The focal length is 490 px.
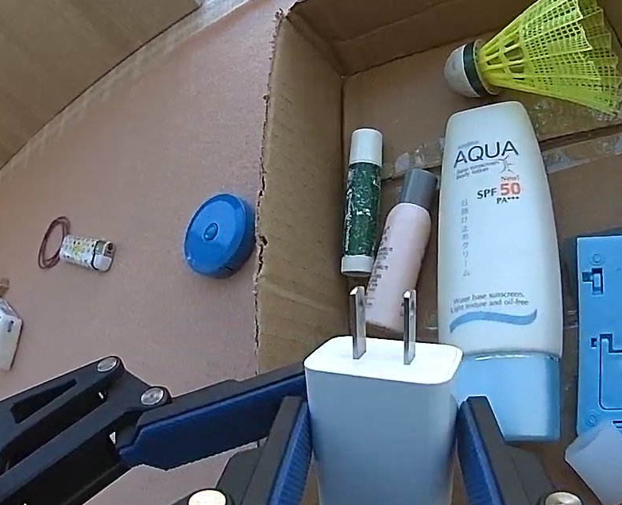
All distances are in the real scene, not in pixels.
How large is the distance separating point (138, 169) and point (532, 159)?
1.011 feet

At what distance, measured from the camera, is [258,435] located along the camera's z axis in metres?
0.128

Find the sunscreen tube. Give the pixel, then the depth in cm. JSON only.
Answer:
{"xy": [496, 250], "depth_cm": 16.5}

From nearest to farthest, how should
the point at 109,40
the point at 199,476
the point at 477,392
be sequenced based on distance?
the point at 477,392 < the point at 199,476 < the point at 109,40

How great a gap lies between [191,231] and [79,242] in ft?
0.494

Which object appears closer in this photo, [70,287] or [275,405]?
[275,405]

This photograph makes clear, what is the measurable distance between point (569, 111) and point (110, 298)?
1.062ft

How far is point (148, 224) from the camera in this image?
0.348 meters

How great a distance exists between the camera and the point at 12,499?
0.326 feet

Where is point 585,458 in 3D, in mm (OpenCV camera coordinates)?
(90, 69, 135)

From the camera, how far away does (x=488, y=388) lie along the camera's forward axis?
0.486 ft

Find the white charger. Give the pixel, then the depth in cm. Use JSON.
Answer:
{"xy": [381, 433], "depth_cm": 10.7}

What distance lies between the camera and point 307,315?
0.657 feet

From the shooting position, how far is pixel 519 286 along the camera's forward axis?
0.155 m

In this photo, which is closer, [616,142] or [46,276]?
[616,142]

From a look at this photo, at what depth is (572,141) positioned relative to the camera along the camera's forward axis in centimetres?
19.3

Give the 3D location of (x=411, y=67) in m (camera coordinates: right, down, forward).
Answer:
(0.053, -0.102, 0.253)

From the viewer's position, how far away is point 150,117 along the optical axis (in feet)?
1.318

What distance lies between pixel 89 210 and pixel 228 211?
201 mm
